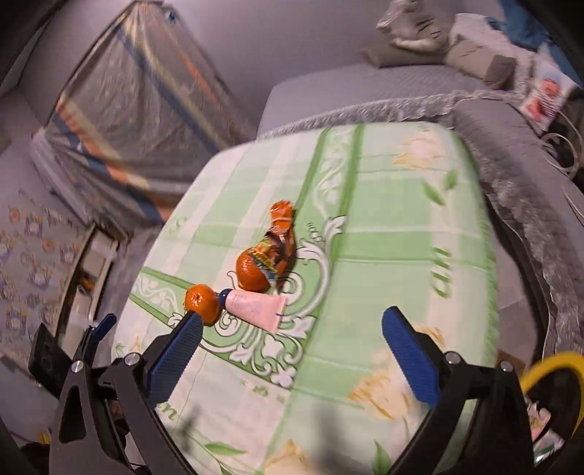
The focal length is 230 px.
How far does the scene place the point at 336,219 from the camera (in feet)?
1.10

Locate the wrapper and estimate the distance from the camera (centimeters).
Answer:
[281, 234], 32.5 centimeters

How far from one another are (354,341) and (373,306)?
0.151ft

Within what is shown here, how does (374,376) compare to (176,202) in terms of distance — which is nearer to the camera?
(374,376)

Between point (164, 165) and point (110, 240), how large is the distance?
1454 mm

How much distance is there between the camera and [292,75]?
54.95 inches

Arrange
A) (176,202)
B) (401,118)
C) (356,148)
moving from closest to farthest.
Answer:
1. (356,148)
2. (401,118)
3. (176,202)

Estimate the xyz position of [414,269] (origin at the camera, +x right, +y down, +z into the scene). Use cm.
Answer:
(14.9, 2.5, 24.5)

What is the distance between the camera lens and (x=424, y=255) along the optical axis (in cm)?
24.7

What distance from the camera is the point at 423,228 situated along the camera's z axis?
0.868ft

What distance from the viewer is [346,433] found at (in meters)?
0.17

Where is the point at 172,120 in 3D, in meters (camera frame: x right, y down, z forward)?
(-0.785, -0.843, 1.139)

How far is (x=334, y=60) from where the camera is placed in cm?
127.1

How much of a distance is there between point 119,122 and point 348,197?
1.70 metres

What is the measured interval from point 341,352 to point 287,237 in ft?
0.58

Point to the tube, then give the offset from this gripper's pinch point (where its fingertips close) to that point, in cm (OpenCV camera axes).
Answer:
[256, 307], offset (-5.0, 4.2, 16.3)

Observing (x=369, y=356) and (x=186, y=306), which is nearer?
(x=369, y=356)

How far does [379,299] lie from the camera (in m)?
0.25

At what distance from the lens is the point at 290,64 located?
1314 mm
